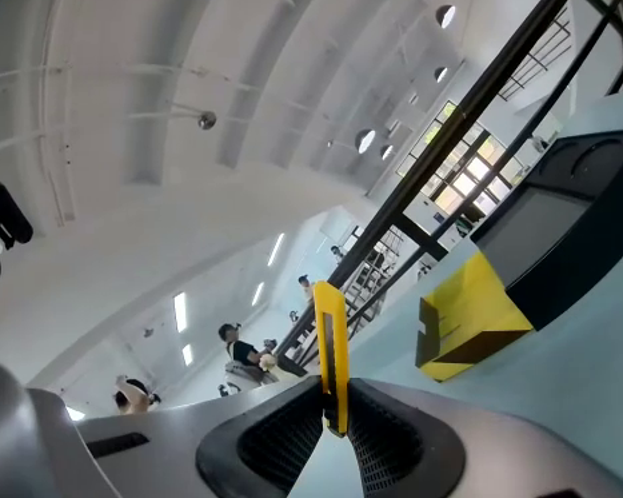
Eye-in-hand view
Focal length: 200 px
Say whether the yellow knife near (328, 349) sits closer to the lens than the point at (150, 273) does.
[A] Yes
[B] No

A

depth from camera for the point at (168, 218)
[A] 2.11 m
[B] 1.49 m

A

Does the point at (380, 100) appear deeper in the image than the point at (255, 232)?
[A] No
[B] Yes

B

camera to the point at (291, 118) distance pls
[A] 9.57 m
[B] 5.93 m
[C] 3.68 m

C

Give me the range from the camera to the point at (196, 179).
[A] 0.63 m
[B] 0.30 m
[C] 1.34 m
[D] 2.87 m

D

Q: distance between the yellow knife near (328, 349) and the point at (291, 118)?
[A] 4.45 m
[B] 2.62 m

A

